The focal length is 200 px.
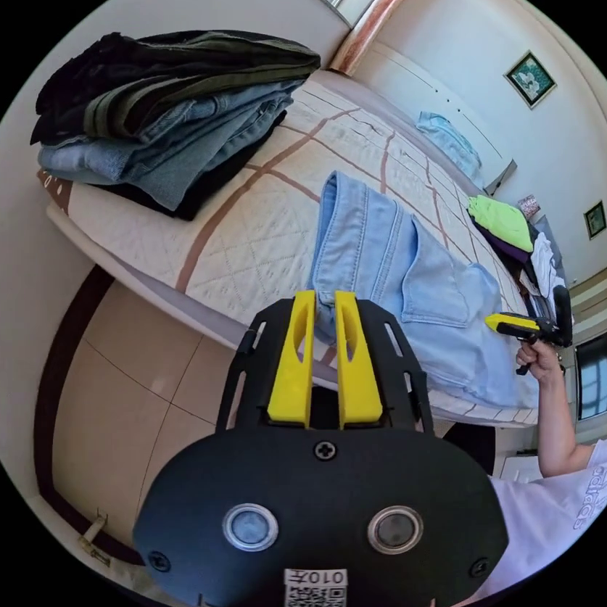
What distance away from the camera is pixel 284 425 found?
63 millimetres

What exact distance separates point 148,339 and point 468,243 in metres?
1.268

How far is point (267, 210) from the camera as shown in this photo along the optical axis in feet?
0.798

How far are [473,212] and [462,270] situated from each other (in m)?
0.688

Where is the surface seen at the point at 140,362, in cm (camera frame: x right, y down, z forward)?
(-67.3, 24.7, 66.7)

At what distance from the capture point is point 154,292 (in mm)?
255

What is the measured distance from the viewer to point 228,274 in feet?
0.741

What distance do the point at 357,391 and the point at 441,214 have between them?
665 mm

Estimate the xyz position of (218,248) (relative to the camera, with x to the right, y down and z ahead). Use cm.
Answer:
(-9.9, -6.3, 22.0)

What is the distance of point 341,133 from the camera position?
44.3cm

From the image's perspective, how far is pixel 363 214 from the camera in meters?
0.243

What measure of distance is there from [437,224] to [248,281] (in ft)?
1.699

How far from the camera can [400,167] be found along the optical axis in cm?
50.6

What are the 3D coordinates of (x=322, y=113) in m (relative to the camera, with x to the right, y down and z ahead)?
(0.049, -0.597, 0.469)

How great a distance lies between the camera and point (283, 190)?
26.1cm

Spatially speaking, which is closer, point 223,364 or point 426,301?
point 426,301

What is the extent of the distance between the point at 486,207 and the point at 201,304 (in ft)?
4.140

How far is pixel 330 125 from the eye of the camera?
0.434 m

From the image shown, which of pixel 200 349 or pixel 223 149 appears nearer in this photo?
pixel 223 149

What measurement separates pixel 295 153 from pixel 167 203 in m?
0.262

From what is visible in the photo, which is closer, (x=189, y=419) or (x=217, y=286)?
(x=217, y=286)

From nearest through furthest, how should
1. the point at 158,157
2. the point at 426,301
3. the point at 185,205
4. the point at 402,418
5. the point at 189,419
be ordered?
1. the point at 402,418
2. the point at 158,157
3. the point at 185,205
4. the point at 426,301
5. the point at 189,419

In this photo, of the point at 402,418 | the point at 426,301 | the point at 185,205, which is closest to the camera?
the point at 402,418
